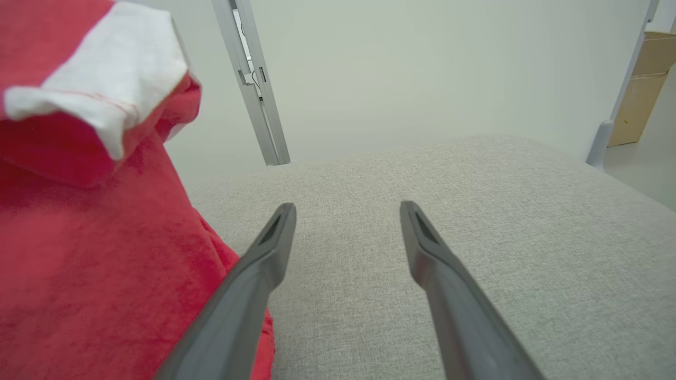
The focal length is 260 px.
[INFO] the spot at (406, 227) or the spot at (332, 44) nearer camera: The spot at (406, 227).
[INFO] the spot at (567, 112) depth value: 29.1 inches.
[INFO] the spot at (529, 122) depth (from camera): 29.7 inches.
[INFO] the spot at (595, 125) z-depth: 30.2 inches.
